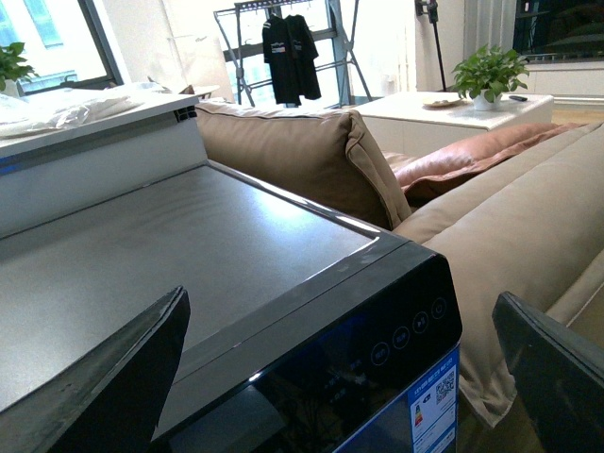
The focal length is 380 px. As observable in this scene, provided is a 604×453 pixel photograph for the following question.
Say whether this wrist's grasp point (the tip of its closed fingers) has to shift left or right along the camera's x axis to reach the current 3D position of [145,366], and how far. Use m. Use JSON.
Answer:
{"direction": "left", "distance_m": 0.043}

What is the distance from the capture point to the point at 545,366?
81 mm

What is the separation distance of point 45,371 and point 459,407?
0.37 metres

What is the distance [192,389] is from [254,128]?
0.69 m

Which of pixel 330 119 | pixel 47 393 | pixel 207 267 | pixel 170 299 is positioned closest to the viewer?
pixel 47 393

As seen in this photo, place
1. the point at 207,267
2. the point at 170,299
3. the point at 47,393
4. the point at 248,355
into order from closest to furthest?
the point at 47,393
the point at 170,299
the point at 248,355
the point at 207,267

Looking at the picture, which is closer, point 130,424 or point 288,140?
point 130,424

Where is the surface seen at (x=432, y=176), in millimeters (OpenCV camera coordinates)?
(368, -155, 1057)

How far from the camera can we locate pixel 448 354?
0.32m

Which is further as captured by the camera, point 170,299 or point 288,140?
point 288,140

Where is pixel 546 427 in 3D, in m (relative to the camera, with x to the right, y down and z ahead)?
(0.053, 0.043, 0.081)

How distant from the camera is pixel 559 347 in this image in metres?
0.08

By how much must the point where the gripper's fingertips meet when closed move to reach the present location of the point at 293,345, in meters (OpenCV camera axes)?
(-0.015, 0.055, 0.140)

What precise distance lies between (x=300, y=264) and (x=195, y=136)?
44.5 centimetres

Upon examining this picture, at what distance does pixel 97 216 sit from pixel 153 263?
21.8 cm

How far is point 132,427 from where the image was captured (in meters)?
0.08

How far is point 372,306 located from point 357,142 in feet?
1.44

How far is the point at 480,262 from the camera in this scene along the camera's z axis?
49.6 cm

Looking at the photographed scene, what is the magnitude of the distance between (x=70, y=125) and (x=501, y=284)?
0.64 meters

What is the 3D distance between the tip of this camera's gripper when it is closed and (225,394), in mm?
149

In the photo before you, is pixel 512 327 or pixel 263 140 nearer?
pixel 512 327

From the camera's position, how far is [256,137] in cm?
81.2

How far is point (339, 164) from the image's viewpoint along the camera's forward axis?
2.226 ft

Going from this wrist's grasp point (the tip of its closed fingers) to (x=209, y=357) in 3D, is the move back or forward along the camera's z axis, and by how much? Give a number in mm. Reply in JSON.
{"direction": "forward", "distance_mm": 143}

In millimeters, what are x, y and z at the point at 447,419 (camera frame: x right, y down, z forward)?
(142, 182, 363)

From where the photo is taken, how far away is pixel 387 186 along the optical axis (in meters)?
0.73

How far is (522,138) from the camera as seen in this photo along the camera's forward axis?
1.05m
